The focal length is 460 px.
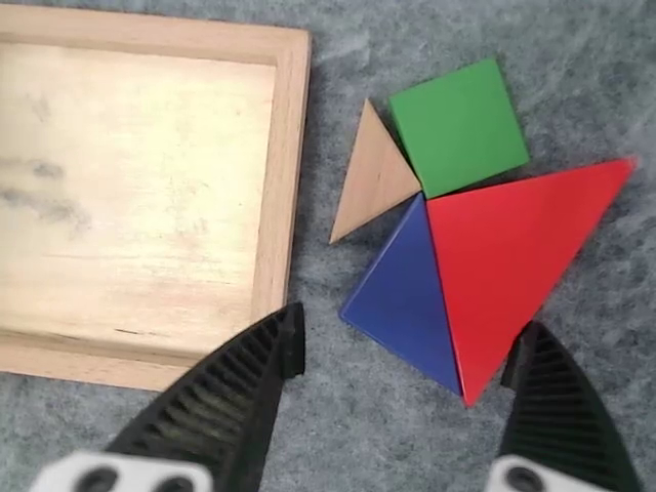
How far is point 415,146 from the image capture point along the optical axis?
149 millimetres

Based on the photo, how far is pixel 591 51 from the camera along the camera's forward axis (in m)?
0.152

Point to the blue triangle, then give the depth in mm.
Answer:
(404, 297), 149 mm

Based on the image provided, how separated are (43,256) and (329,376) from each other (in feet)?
0.358

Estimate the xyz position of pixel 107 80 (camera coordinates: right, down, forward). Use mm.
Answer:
(-80, -57, 160)

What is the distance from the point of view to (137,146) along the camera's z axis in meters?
0.161

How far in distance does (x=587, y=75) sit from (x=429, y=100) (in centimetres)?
5.4

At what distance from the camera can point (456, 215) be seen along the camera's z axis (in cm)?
15.0

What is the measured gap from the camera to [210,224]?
6.35 inches

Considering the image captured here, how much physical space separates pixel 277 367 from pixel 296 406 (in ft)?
0.187

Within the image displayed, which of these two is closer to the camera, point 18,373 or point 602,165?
point 602,165

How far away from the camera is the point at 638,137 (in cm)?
15.2

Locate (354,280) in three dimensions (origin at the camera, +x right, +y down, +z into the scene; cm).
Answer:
(0.5, 1.2, 15.9)

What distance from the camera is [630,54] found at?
152 millimetres

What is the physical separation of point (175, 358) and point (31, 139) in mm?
92

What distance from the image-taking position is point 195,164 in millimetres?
160
